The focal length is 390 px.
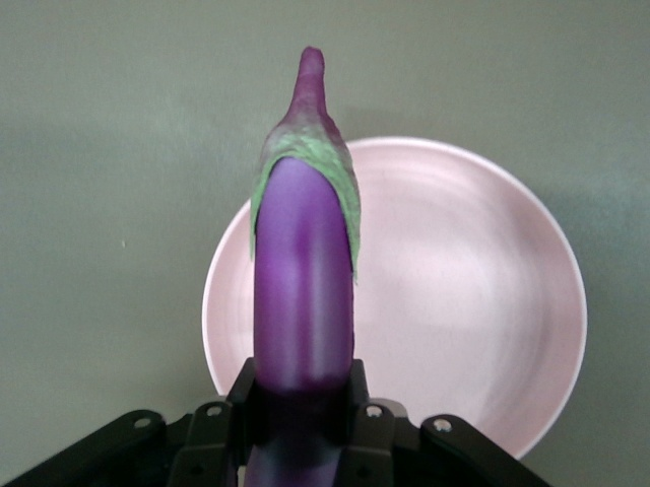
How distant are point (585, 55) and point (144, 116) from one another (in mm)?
239

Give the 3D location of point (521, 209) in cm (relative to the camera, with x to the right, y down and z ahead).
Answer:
(9.6, -1.9, 19.5)

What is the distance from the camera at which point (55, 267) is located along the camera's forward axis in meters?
0.243

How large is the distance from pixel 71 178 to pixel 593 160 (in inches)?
11.65

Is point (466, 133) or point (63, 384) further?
point (63, 384)

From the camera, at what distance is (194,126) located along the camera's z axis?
22.2 centimetres

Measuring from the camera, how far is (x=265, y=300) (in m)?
0.120

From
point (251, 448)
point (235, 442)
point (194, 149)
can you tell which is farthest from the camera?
point (194, 149)

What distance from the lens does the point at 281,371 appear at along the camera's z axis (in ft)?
0.392

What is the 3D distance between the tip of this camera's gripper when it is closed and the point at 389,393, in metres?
0.083

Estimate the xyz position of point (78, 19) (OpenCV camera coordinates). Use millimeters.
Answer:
(-139, -127, 217)

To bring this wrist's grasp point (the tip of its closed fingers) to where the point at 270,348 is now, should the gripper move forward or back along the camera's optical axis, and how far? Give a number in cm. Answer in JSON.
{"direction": "back", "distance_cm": 4.4}

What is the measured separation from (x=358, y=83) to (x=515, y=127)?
0.087 m

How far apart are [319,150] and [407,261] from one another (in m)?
0.118

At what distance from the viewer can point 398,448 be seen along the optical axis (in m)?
0.105

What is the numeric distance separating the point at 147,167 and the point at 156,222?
3.2 centimetres

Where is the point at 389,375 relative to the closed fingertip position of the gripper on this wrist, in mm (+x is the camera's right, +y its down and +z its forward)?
(46, 12, 64)

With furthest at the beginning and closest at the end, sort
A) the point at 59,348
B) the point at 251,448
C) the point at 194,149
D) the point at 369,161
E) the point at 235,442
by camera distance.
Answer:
the point at 59,348 → the point at 194,149 → the point at 369,161 → the point at 251,448 → the point at 235,442

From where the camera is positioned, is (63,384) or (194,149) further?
(63,384)

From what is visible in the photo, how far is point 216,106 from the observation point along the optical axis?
0.719ft

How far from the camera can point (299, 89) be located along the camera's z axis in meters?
0.125

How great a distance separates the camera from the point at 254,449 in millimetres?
128

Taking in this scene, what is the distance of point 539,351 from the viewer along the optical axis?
211 mm

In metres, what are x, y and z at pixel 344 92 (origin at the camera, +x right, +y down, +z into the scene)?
(0.009, -0.084, 0.212)

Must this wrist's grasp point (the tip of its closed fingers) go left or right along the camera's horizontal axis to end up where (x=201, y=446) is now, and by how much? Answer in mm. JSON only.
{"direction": "left", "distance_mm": 20}

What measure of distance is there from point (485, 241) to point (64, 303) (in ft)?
0.841

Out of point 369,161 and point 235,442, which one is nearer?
point 235,442
